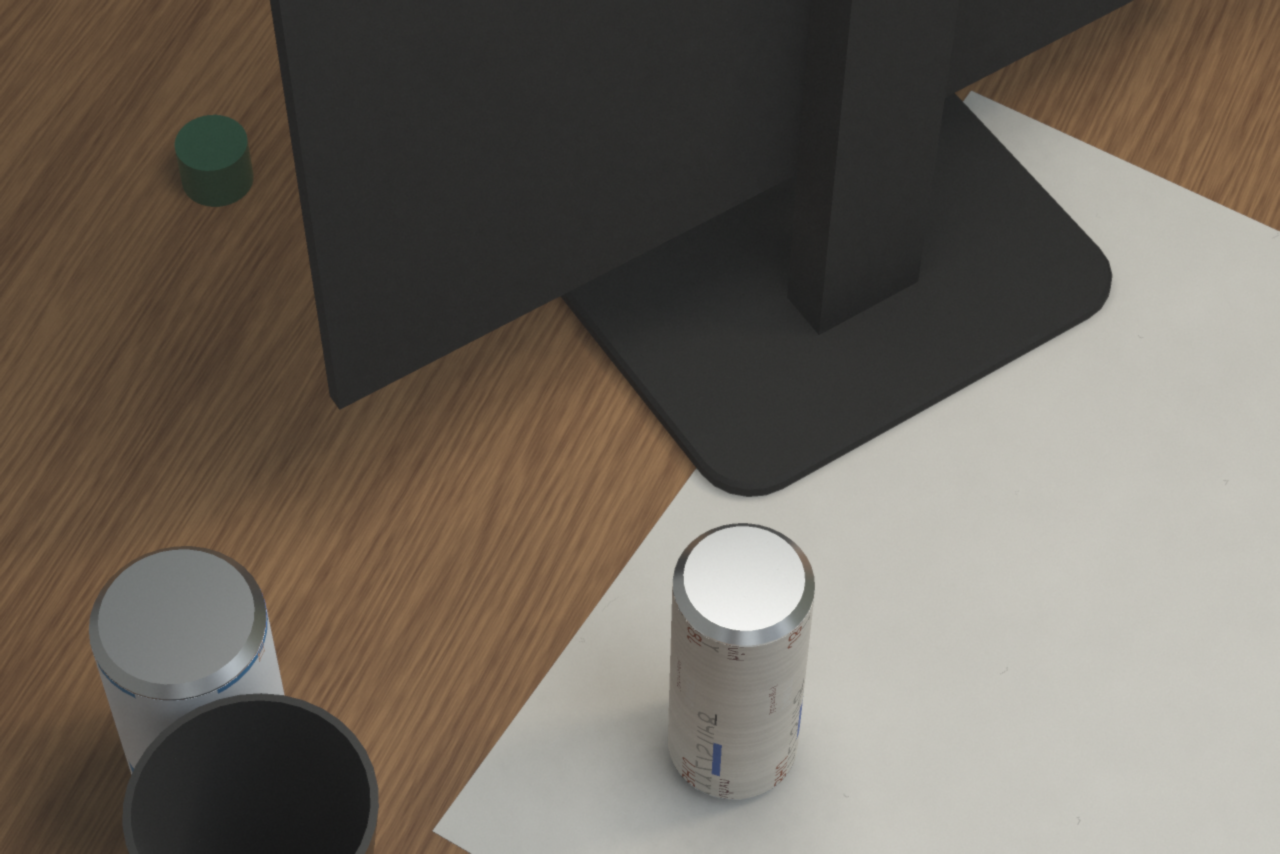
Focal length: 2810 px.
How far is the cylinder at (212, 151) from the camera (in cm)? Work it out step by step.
Actual size: about 4.3 cm
Edge pixels: (206, 115), (222, 205)
Size in the image = sqrt((222 - 206)^2 + (205 - 115)^2) = 91 px
Distance = focal length * actual size / size in the image = 2810 * 4.3 / 91 = 132.8 cm
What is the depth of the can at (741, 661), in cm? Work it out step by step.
Actual size: about 5.2 cm
Edge pixels: (670, 659), (806, 663)
Size in the image = sqrt((806 - 670)^2 + (663 - 659)^2) = 136 px
Distance = focal length * actual size / size in the image = 2810 * 5.2 / 136 = 107.4 cm
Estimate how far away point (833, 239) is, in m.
1.20
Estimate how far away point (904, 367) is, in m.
1.25
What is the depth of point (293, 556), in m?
1.20
